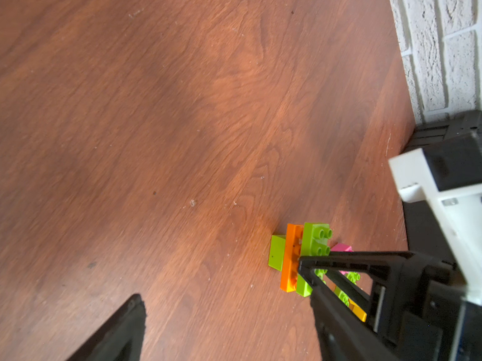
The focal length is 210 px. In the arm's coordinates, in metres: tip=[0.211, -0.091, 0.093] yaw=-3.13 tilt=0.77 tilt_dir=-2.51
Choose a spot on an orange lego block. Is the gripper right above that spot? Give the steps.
Orange lego block: at (294, 232)
Going straight down, the gripper lands at: (162, 245)
Error right in the image: about 0.126 m
Error up in the image: about -0.006 m, ignoring height (the point only appears above the landing spot because of the viewpoint)
Image right, in the arm's axes = (cos(yaw), sin(yaw)) = (cos(-3.13), sin(-3.13)) = (-1.000, -0.012)
Image up, in the arm's axes = (-sin(yaw), cos(yaw)) = (0.012, -1.000)
Move = error right * image right + error up * image up = 0.126 * (-1.000, -0.012) + (-0.006) * (0.012, -1.000) = (-0.126, 0.004) m
Goal = tip + move = (0.211, -0.091) + (-0.126, 0.004) = (0.085, -0.087) m
Distance to move = sqrt((-0.126)^2 + 0.004^2) = 0.126 m
Lined up (within 0.02 m)? 0.126 >= 0.02, so no
